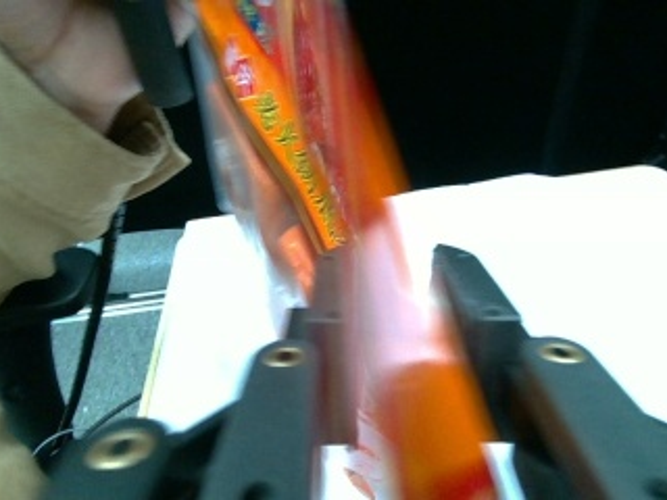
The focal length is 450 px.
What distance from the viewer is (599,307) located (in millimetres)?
354

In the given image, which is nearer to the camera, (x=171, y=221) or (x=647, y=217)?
(x=647, y=217)

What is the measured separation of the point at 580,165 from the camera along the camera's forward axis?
4.550 ft

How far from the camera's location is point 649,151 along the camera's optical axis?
1.372 meters

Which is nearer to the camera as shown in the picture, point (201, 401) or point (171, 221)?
point (201, 401)

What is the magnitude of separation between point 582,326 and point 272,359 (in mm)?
338

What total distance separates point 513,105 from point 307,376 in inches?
53.18

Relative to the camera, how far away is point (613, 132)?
1331mm

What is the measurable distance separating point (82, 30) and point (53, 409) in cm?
42.2

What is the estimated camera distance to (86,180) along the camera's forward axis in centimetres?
26.4

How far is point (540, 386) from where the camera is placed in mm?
62

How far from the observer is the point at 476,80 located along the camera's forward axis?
1.188m

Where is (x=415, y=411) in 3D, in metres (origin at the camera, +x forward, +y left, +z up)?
(0.076, -0.014, -0.027)

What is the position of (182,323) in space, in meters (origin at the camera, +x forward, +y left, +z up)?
(0.378, 0.124, -0.061)

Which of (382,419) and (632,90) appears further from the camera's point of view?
(632,90)

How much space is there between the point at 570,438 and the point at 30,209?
1.002 ft

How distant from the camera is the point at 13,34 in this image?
0.204 meters

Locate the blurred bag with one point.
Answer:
(280,103)
